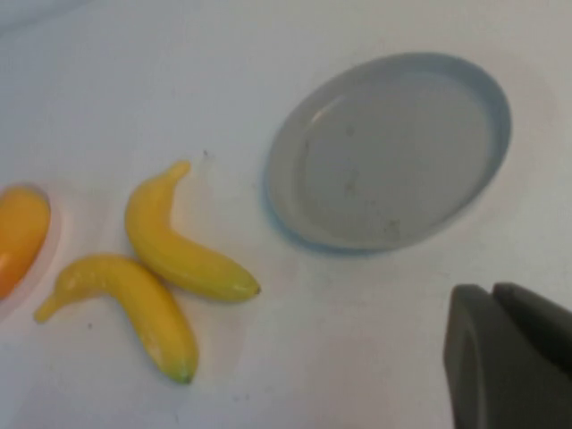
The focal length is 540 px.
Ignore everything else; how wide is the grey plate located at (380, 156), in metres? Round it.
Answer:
roughly 0.20 m
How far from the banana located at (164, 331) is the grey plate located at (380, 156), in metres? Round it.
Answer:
roughly 0.22 m
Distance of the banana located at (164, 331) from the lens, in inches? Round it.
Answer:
roughly 16 in
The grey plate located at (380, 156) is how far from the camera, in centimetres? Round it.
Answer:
roughly 45 cm
